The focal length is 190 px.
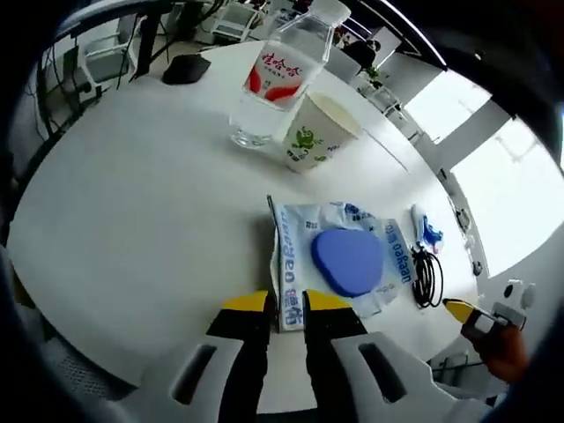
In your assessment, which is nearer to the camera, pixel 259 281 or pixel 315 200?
pixel 259 281

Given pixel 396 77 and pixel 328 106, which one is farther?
pixel 396 77

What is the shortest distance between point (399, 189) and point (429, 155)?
1474 millimetres

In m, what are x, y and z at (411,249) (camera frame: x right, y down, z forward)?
(0.225, 0.072, 0.278)

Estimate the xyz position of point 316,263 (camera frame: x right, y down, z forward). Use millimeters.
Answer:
(26, 47, 159)

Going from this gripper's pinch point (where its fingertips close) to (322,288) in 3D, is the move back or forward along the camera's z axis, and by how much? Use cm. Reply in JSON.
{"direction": "forward", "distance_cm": 2.7}

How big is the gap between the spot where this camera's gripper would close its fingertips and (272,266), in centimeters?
1.7

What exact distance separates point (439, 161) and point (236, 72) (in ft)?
6.223

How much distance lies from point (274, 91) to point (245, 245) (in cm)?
13.0

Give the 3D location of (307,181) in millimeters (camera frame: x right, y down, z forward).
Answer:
(23, -34, 217)

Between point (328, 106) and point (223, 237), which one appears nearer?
point (223, 237)

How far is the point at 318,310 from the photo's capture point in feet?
0.270

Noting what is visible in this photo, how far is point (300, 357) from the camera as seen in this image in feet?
0.379

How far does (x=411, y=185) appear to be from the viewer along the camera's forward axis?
0.478 meters

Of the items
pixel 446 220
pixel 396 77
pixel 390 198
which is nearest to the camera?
pixel 390 198

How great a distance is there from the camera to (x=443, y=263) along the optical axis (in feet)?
1.266

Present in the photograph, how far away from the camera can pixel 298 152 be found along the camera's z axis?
0.626 feet

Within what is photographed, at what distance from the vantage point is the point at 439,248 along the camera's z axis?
35.3 centimetres

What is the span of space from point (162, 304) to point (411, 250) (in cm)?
35.9

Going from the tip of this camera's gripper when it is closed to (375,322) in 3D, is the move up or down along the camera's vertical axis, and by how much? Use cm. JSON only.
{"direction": "down", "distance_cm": 7.8}

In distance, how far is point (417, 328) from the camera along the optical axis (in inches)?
7.92

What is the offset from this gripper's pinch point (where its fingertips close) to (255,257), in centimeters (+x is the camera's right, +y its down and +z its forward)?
(-2.3, -1.3, 1.7)

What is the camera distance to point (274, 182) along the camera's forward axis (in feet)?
0.621

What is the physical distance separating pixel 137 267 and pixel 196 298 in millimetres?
47

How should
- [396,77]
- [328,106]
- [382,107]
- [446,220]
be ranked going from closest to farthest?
[328,106]
[446,220]
[382,107]
[396,77]

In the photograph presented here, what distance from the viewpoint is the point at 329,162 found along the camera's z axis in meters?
0.264

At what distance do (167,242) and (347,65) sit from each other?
1.222 meters
